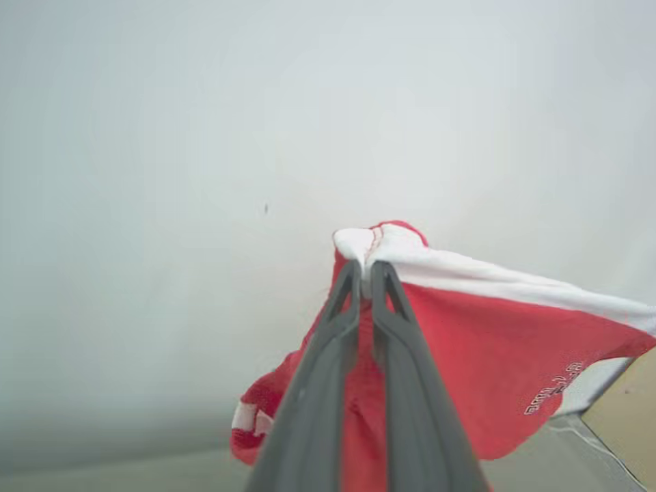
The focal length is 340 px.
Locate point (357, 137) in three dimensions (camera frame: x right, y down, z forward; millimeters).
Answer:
(27, -102, 315)

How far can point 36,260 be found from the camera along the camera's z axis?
0.961 ft

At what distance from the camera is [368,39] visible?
0.910ft

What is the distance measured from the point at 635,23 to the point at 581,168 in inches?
6.66

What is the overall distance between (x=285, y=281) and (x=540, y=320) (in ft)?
0.90

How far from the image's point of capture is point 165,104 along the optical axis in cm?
26.6

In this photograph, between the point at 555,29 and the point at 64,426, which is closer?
the point at 555,29

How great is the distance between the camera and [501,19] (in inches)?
11.51

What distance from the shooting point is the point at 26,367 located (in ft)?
1.09

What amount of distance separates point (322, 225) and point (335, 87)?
0.13 meters

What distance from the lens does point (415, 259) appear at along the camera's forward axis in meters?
0.11

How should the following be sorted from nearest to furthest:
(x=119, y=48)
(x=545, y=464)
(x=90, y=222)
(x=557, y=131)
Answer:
(x=119, y=48), (x=90, y=222), (x=557, y=131), (x=545, y=464)

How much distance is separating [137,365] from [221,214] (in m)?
0.19

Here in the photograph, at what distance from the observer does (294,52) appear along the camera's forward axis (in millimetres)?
270

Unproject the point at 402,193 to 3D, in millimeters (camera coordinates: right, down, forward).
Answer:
(79, -57, 354)

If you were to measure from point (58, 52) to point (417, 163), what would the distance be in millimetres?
302

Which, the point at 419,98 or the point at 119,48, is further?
the point at 419,98

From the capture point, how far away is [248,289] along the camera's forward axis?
0.36 metres

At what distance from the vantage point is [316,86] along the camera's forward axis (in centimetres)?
28.6

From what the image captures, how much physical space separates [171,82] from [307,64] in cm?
10.6

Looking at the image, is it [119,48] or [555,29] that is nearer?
[119,48]

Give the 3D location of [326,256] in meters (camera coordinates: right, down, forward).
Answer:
(-0.001, 0.012, 0.367)

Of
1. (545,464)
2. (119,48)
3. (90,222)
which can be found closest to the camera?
(119,48)
